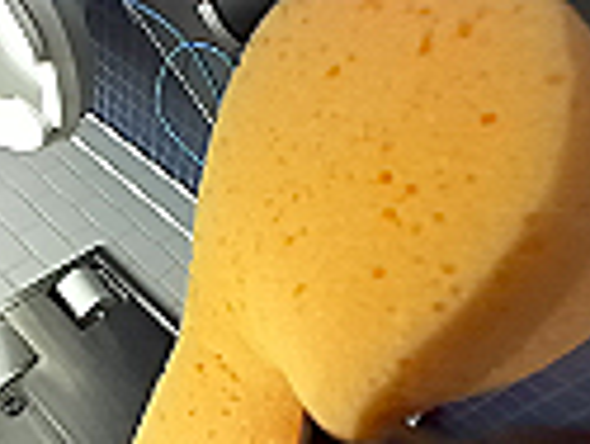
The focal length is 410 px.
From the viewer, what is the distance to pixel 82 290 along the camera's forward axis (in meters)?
0.896

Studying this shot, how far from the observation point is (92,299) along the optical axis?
0.890 metres

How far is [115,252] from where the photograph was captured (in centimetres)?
100.6

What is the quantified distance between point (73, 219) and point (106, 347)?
358mm

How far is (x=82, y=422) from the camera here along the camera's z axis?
2.597 feet

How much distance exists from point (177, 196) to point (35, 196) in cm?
36.8

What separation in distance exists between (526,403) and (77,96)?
1054 mm

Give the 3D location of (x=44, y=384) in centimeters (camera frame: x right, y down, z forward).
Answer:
(-51.4, 33.5, 80.8)

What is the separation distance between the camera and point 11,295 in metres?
0.871

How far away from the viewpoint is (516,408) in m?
0.934

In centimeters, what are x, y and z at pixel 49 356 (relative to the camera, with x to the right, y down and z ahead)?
(-52.2, 28.7, 83.8)

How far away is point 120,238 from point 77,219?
12.4 centimetres

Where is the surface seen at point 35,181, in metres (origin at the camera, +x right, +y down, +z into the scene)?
(-0.703, -0.109, 1.069)

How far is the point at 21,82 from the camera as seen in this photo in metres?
0.685

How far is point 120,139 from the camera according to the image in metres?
1.254

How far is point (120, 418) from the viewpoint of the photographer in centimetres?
81.5

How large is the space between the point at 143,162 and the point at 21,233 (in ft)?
1.287

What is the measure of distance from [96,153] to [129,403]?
2.385ft
